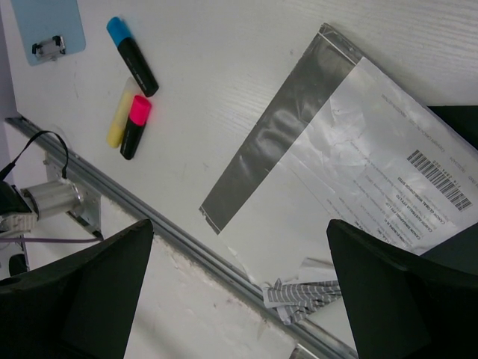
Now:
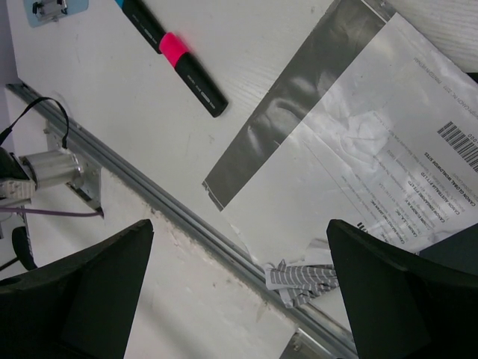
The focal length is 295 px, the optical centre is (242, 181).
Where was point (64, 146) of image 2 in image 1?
[64, 177]
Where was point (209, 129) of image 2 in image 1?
[203, 158]
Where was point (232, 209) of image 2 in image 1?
[229, 232]
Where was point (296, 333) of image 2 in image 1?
[296, 348]
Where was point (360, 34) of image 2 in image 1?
[334, 74]
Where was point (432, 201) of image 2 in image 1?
[408, 220]
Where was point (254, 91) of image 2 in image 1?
[243, 123]
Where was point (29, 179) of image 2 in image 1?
[31, 211]
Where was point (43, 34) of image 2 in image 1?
[42, 71]
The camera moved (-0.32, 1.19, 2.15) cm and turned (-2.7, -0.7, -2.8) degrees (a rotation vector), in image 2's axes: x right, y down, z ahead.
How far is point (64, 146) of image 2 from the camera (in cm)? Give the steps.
Match in image 1: (64, 177)
Lens distortion: small
Corrected for the turn = (64, 177) rotated by (2.7, 0.7, 2.8) degrees = (69, 155)
Disparity in y = 155 − 146 = 9 px, too small to triangulate
Depth ≈ 55.4 cm
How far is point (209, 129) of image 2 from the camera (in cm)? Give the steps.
Match in image 1: (203, 158)
Lens distortion: small
Corrected for the turn = (203, 158) rotated by (2.7, 0.7, 2.8) degrees = (208, 142)
Disparity in y = 142 − 129 = 13 px
Pixels from centre = 142 − 181 = -39 px
Depth = (focal length × move down − pixels from centre × move ahead) ÷ disparity = (295 × 1.19 − (-39) × 2.15) ÷ 13 = (351.05 − (-83.85)) ÷ 13 = 434.9 ÷ 13 = 33.5 cm
